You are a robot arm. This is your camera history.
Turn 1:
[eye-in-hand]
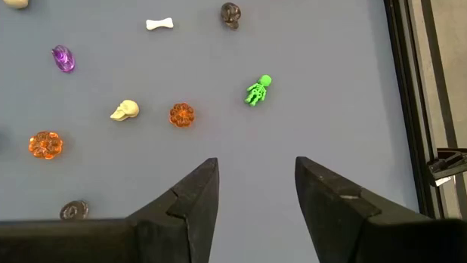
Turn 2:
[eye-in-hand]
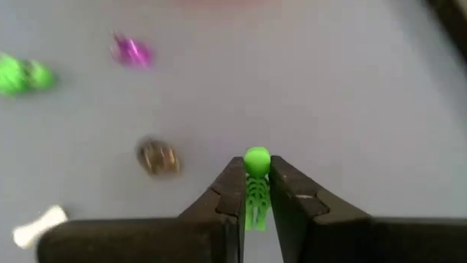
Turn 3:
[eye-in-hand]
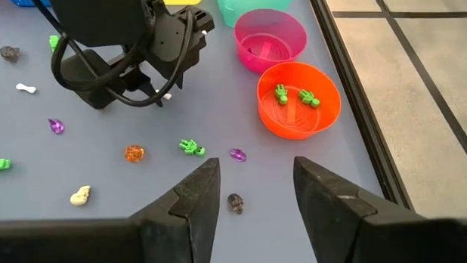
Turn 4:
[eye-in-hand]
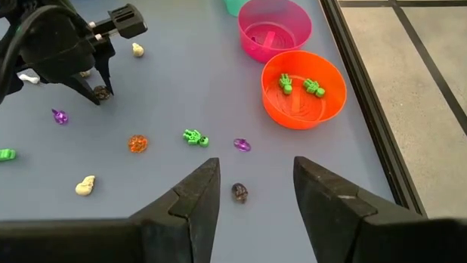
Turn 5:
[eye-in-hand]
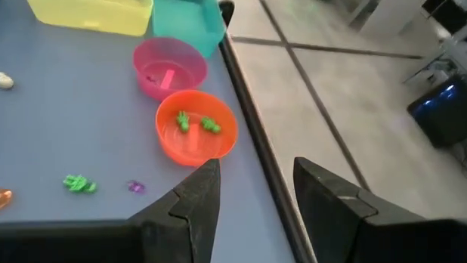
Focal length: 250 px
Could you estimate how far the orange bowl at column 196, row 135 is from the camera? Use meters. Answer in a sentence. It's about 0.385m away.
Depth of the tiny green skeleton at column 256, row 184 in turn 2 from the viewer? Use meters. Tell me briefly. 0.099m.
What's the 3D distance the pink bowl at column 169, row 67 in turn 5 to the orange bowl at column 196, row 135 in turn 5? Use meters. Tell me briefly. About 0.144m.
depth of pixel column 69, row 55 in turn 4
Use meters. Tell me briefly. 0.230m or so.
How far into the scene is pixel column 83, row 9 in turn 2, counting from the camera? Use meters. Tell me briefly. Somewhere near 0.149m.
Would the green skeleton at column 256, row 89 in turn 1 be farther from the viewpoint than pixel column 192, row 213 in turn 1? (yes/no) Yes
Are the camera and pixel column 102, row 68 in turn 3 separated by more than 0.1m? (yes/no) Yes
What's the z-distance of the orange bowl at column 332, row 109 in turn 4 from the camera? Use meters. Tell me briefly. Approximately 0.347m.
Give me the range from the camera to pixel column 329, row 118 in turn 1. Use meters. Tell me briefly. About 0.276m from the camera.
